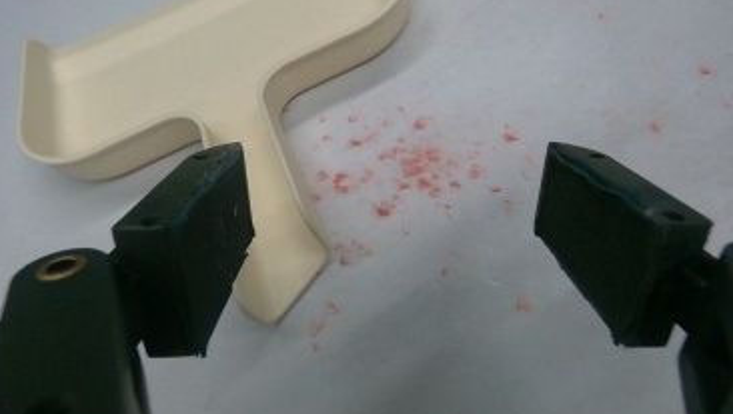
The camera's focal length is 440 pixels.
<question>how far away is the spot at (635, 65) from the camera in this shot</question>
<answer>15.1 centimeters</answer>
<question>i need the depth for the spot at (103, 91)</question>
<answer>20.7 centimeters</answer>
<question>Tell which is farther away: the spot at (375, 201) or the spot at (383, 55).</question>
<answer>the spot at (383, 55)</answer>
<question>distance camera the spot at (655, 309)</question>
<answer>7.4 centimeters</answer>
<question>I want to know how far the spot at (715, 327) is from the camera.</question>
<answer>6.3 centimeters</answer>
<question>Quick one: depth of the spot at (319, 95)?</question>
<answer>17.7 centimeters</answer>
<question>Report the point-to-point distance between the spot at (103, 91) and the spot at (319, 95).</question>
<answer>11.1 centimeters</answer>
